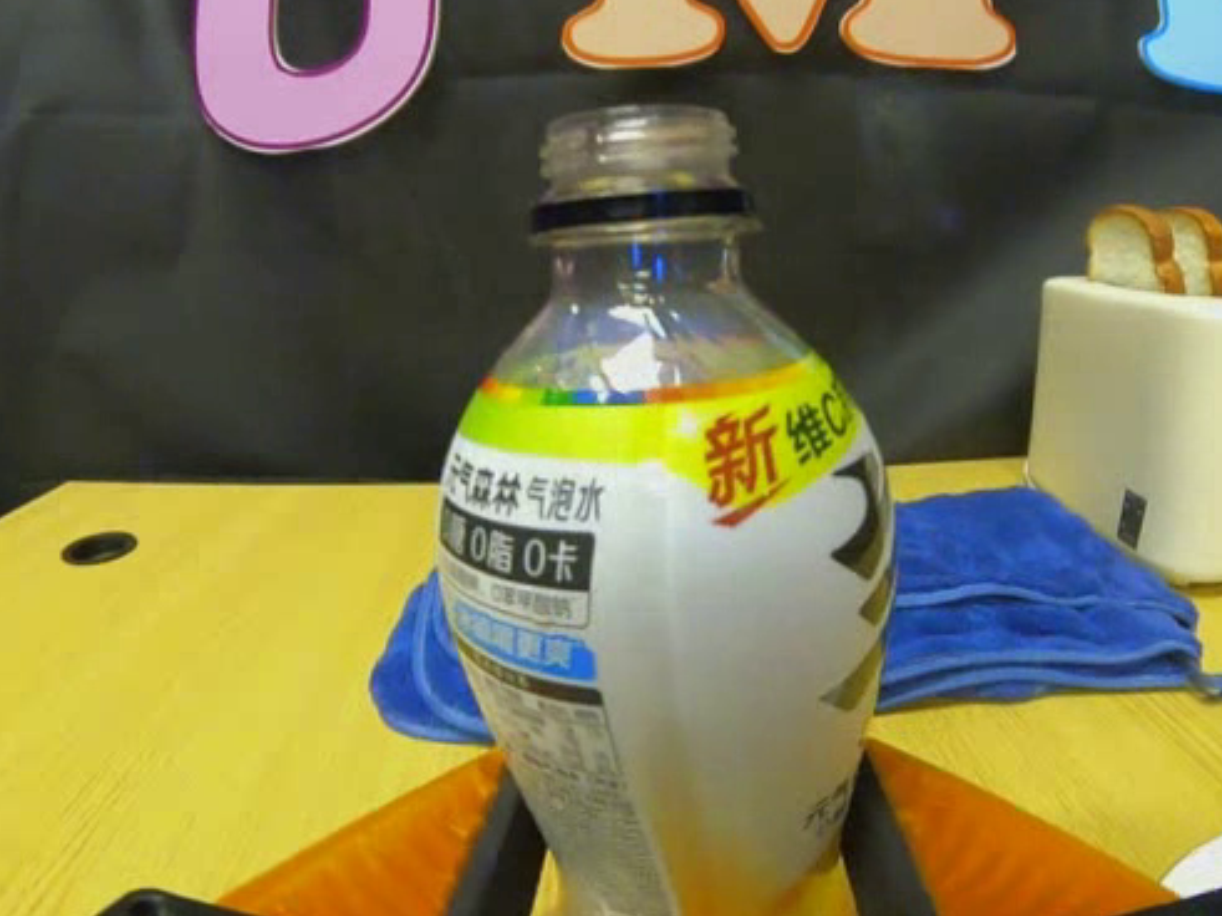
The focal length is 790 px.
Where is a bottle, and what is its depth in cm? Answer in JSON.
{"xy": [668, 514], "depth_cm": 8.1}
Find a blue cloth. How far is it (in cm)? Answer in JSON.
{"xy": [1034, 613], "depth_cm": 28.6}
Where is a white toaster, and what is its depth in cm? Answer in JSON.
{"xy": [1188, 409], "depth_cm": 33.2}
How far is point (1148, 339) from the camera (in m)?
0.356
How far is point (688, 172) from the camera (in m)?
0.092
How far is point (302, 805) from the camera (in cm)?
20.7
